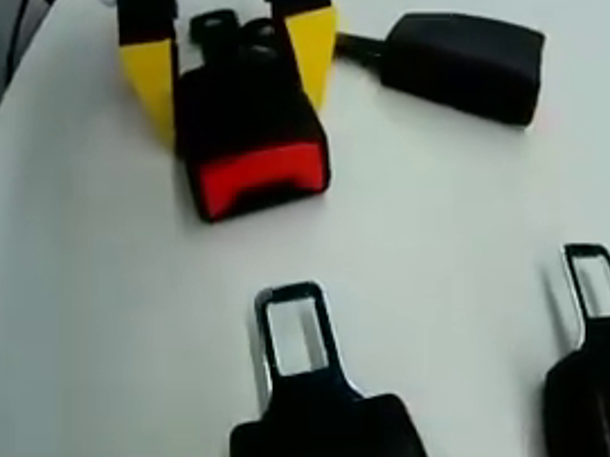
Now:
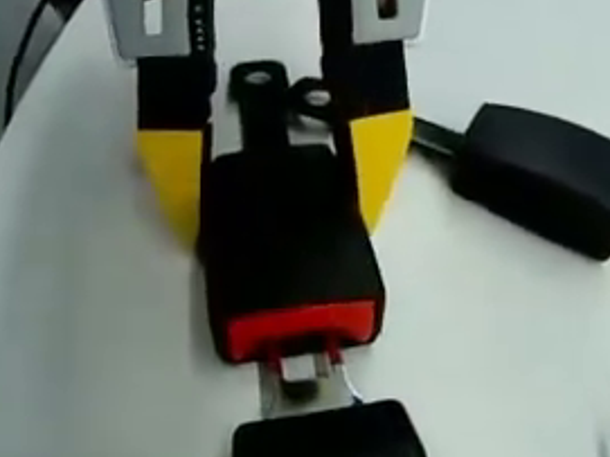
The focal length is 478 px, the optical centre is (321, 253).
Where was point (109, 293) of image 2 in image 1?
[102, 189]
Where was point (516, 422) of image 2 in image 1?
[451, 253]
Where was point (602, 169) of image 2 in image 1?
[508, 45]
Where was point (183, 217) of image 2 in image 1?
[161, 113]
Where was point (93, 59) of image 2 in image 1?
[79, 19]
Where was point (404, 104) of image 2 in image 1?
[327, 3]
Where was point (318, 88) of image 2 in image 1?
[265, 25]
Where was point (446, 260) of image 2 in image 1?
[381, 135]
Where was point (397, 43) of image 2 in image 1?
out of view
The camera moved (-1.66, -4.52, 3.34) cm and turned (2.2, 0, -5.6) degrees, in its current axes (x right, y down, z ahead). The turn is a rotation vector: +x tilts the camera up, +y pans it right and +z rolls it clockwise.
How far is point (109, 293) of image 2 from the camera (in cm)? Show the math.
Match in image 1: (102, 189)
Lens distortion: too large to triangulate
Estimated depth ≈ 16.4 cm
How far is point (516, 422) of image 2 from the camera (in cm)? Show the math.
Match in image 1: (451, 253)
Lens distortion: too large to triangulate
Estimated depth ≈ 14.4 cm
